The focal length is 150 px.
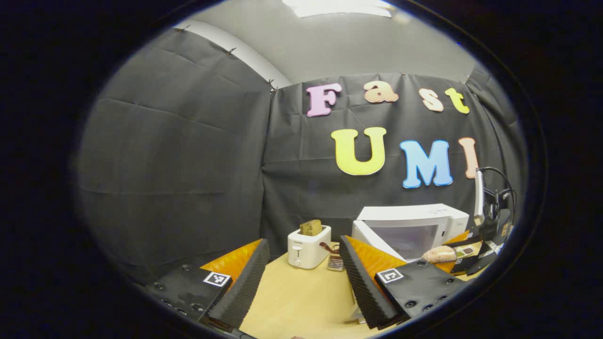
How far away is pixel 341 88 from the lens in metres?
1.050

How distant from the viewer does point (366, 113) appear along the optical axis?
36.07 inches

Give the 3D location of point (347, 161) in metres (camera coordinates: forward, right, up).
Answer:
(0.873, 0.275, 0.071)

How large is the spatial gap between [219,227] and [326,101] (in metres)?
1.251

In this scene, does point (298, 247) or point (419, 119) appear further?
point (419, 119)

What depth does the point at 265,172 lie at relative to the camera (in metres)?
1.040

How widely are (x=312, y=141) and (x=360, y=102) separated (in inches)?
19.99

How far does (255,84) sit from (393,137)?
3.866 feet

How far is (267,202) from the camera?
1003mm

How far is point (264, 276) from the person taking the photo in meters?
0.439

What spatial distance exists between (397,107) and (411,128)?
21.7cm

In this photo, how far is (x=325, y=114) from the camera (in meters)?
1.039

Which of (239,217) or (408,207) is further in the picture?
(239,217)

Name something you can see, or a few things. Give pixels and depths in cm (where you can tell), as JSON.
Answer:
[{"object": "white toaster", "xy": [308, 246], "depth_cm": 49.6}, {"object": "bun", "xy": [439, 254]}, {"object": "small wire rack", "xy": [336, 261]}, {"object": "microwave", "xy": [414, 226], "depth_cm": 35.5}]

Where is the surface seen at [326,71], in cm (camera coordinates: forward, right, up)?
(223.7, 47.3, 214.4)

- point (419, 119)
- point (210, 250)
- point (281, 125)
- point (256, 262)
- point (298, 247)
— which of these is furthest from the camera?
point (281, 125)

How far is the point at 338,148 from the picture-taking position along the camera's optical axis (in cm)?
91.2

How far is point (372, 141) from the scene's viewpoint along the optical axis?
84.6cm
